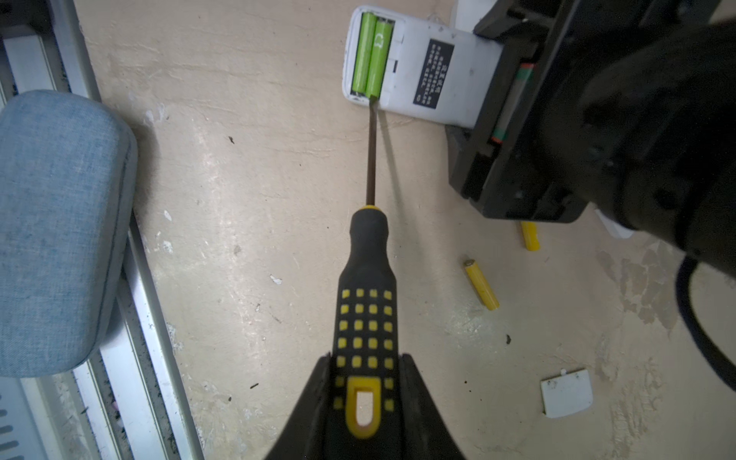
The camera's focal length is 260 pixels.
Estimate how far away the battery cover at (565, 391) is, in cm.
22.6
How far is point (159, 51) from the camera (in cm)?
17.6
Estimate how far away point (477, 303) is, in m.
0.223
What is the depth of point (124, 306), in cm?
18.6
